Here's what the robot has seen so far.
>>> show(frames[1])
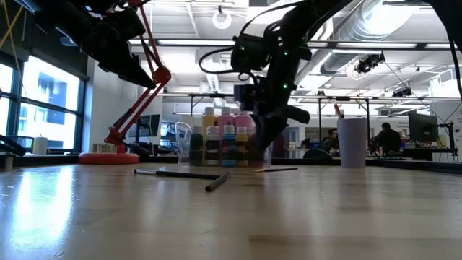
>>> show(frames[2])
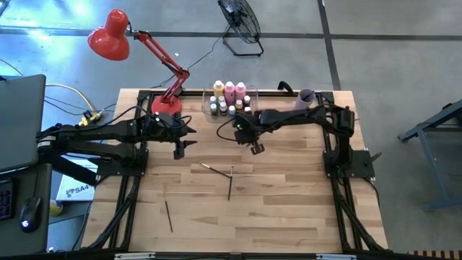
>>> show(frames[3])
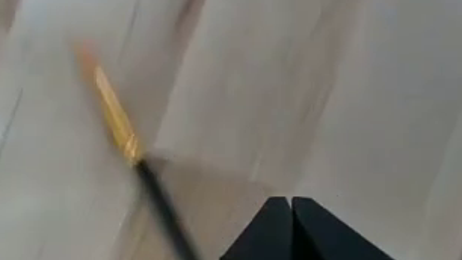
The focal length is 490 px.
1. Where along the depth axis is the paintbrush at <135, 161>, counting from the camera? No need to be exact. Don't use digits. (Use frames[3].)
Fourteen centimetres
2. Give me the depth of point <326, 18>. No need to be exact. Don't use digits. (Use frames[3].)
Fourteen centimetres
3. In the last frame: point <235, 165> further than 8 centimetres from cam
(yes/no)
Yes
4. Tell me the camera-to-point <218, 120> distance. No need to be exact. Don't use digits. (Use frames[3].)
Fourteen centimetres
